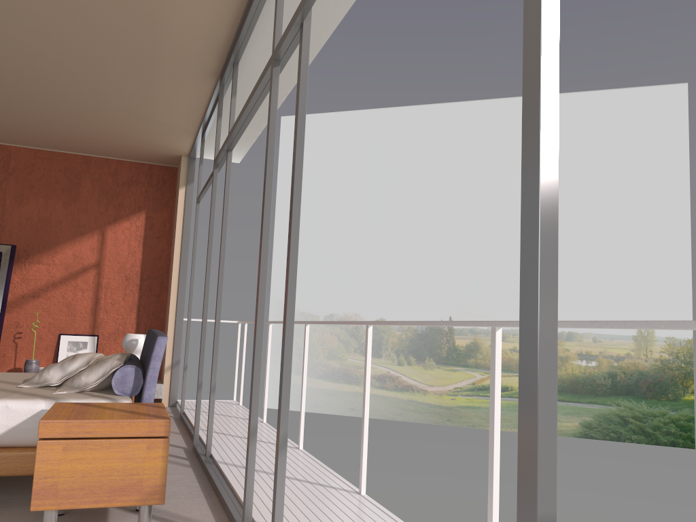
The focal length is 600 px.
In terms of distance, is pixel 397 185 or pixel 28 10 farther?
pixel 397 185

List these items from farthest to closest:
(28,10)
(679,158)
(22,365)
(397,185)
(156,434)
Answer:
(397,185)
(679,158)
(22,365)
(28,10)
(156,434)

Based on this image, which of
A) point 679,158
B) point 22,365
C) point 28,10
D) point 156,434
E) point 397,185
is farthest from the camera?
point 397,185

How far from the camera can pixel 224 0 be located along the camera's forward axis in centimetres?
400

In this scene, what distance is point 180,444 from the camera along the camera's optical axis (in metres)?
5.13

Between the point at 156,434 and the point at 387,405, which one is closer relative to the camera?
the point at 156,434

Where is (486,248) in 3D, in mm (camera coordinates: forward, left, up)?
(23077, -5322, 481)

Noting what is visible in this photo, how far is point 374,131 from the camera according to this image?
25228 millimetres

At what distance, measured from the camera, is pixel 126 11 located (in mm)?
4209

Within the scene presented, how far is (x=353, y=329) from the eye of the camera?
2445 cm

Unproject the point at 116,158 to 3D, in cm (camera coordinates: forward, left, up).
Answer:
(799, 307, 137)

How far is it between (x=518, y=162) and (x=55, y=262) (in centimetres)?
1893

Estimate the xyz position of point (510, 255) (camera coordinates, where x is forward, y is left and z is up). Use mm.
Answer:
(22746, -6143, 218)

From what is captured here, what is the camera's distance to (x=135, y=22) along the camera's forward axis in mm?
4353

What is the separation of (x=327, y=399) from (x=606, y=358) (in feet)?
35.1

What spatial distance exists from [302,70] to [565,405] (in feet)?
69.8

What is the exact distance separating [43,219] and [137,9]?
14.4 feet

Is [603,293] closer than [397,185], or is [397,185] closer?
[603,293]

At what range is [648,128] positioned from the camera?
2170cm

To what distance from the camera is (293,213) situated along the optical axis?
259cm

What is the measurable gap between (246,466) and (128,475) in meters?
0.53

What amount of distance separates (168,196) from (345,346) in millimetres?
17019

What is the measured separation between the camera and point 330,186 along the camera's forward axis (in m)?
25.6
